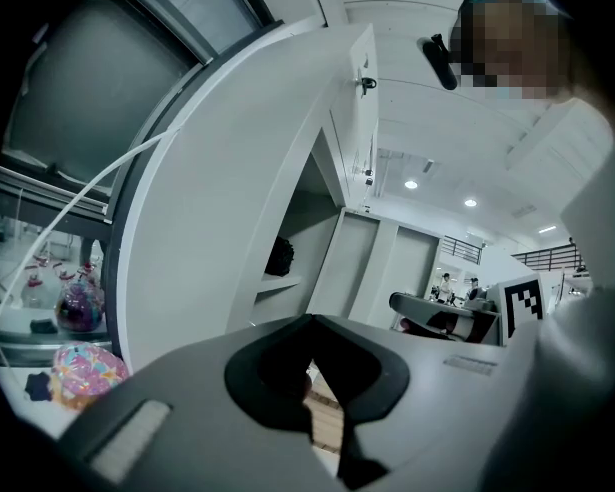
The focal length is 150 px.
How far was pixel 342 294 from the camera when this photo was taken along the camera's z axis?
1.109 ft

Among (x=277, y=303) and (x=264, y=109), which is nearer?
(x=264, y=109)

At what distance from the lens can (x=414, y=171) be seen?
3287mm

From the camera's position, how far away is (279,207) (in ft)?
0.414

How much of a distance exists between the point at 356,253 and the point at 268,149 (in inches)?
11.37

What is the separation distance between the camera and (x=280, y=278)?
0.288m

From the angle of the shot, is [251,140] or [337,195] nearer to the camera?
[251,140]

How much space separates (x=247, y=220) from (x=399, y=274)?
0.325 m

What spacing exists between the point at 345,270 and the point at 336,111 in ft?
1.003

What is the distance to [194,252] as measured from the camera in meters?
0.134

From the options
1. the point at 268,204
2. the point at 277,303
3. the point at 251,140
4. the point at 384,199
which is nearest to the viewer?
the point at 268,204

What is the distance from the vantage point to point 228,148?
146 millimetres

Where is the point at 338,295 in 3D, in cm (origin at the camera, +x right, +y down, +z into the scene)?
(7.2, 11.7, 34.1)

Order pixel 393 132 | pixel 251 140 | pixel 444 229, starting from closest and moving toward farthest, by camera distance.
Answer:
1. pixel 251 140
2. pixel 393 132
3. pixel 444 229

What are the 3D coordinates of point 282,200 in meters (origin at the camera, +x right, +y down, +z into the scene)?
(-0.022, -0.040, 0.127)

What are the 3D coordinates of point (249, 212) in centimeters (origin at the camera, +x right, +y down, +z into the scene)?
(-4.6, -2.6, 11.3)

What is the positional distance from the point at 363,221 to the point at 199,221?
32.8cm

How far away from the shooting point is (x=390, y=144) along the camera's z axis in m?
1.298

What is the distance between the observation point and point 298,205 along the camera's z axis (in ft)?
1.402

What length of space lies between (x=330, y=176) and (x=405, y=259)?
0.242m

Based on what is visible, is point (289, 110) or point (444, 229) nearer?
point (289, 110)

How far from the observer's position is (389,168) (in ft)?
13.008

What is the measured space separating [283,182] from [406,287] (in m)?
0.328
